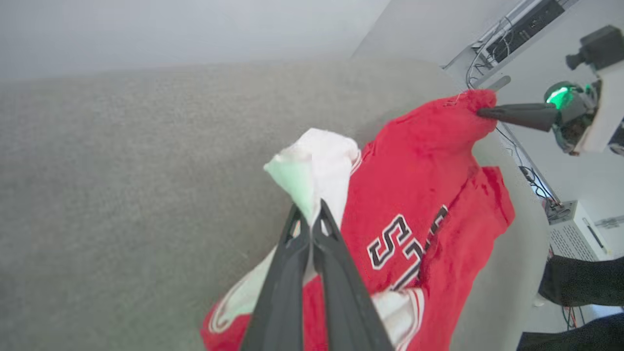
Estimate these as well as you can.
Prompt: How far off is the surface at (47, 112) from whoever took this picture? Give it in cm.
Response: 19.6 cm

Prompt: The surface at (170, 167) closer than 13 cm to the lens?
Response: nope

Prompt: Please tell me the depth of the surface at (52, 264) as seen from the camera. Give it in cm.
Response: 14.8 cm

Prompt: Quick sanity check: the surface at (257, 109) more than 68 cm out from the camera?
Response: nope

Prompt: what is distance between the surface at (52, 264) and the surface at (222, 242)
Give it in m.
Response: 0.108 m

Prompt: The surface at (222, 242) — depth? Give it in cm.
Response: 19.8 cm

